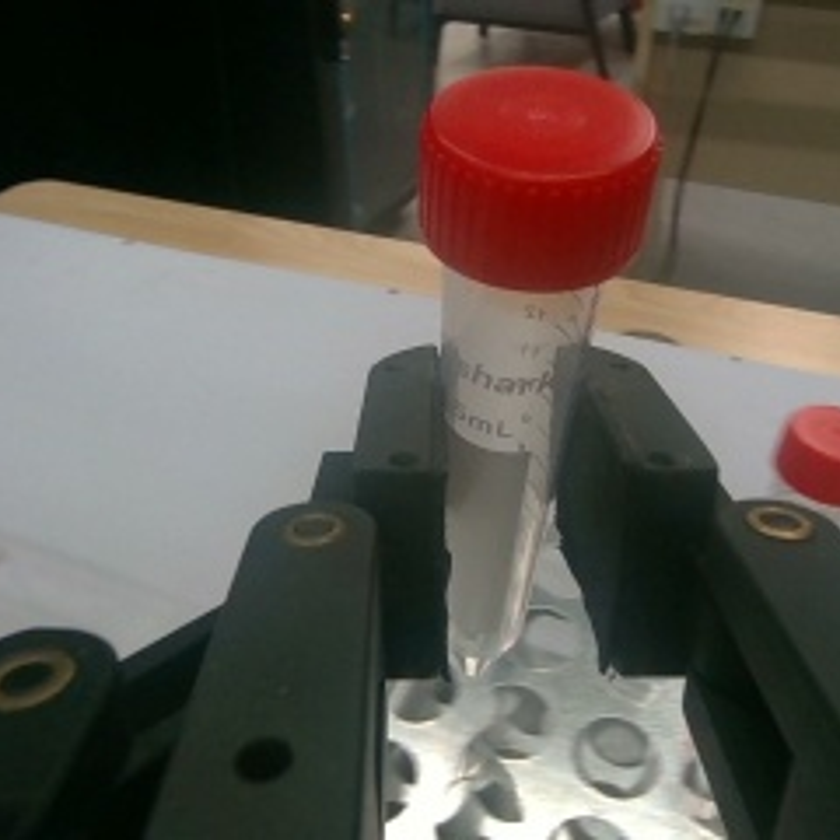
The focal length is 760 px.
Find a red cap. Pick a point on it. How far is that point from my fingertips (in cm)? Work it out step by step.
Where the fingertips would meet: at (507, 464), depth ≈ 11.2 cm
Red cap: at (537, 134), depth ≈ 6.7 cm
Ahead = object depth - fingertip depth = 6.7 - 11.2 = -4.5 cm
Right of the fingertips ≈ -0.1 cm
Down from the fingertips ≈ -3.2 cm
Straight-line distance = √(ahead² + right² + down²) = √((-4.5)² + (-0.1)² + (-3.2)²) = 5.5 cm
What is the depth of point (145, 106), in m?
1.332
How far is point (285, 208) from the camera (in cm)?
161.7
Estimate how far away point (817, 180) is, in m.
1.402
